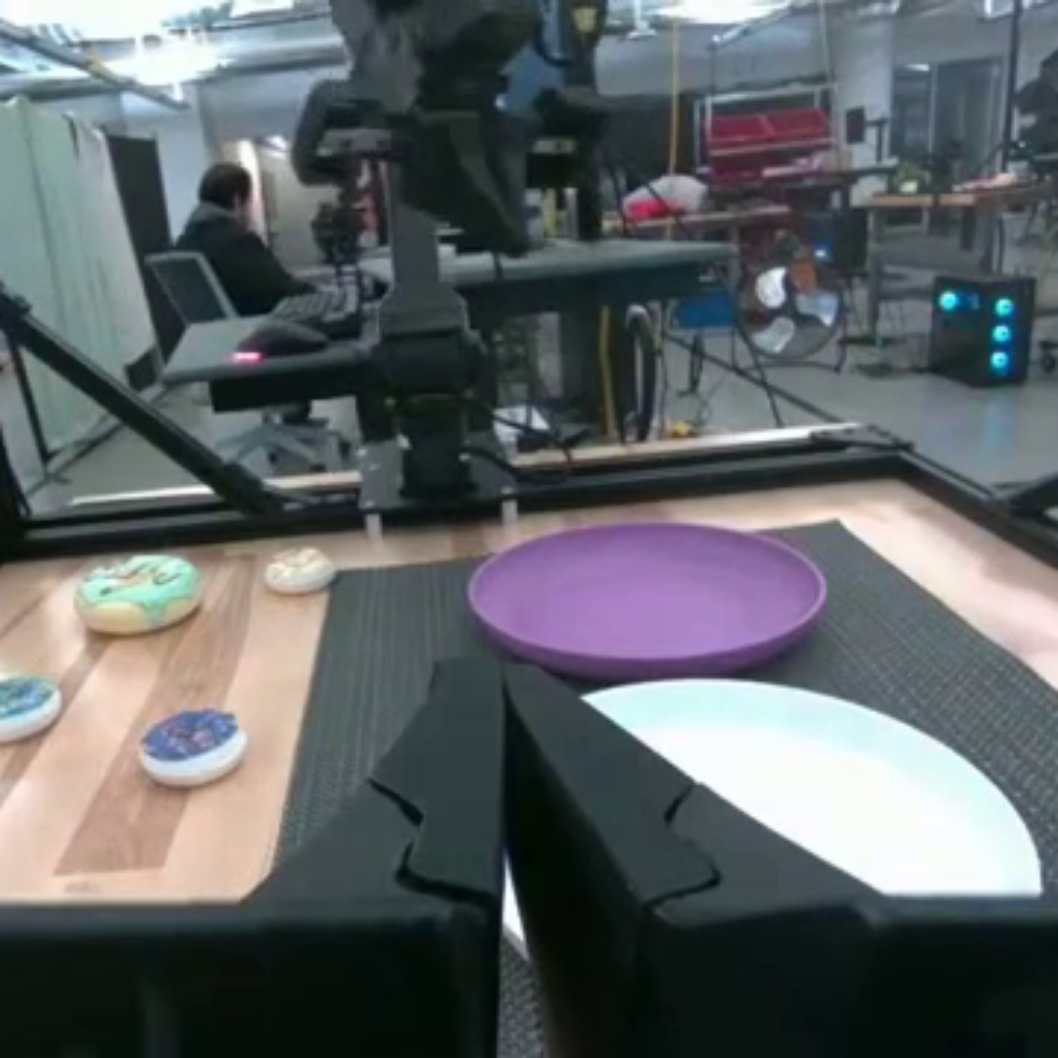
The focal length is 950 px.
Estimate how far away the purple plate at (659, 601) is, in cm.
51.7
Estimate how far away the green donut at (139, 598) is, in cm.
61.2
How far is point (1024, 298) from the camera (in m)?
3.465
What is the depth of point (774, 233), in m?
3.782
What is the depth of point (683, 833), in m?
0.066
